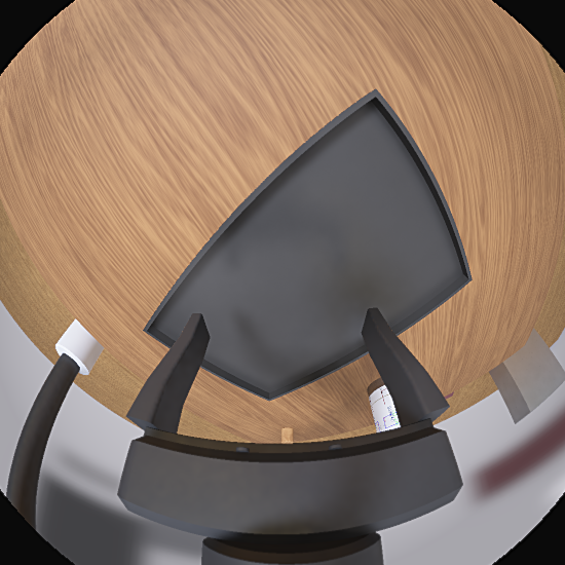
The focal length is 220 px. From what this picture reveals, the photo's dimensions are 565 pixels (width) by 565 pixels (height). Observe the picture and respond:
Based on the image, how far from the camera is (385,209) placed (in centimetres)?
13.9

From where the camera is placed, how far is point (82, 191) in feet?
0.41

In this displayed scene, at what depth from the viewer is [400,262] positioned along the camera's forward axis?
0.16 m

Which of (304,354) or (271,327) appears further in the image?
(304,354)

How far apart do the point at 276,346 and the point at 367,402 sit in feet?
0.73

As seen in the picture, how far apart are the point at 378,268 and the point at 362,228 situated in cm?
3.9

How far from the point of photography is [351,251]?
0.520 feet

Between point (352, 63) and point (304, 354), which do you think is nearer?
point (352, 63)

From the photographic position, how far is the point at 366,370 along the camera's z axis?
253 millimetres

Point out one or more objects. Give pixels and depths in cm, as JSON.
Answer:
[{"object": "cylinder", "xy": [287, 435], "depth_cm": 35.8}, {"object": "tray", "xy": [321, 257], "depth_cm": 16.2}]

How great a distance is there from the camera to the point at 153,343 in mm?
231

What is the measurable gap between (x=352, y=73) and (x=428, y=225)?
0.13 metres

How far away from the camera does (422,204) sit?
0.14m

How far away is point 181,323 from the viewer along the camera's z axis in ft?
0.67

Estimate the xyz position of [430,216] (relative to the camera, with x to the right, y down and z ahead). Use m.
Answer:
(0.117, -0.052, 0.139)

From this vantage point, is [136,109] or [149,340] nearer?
[136,109]

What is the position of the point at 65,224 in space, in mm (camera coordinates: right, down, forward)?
(-227, -61, 141)
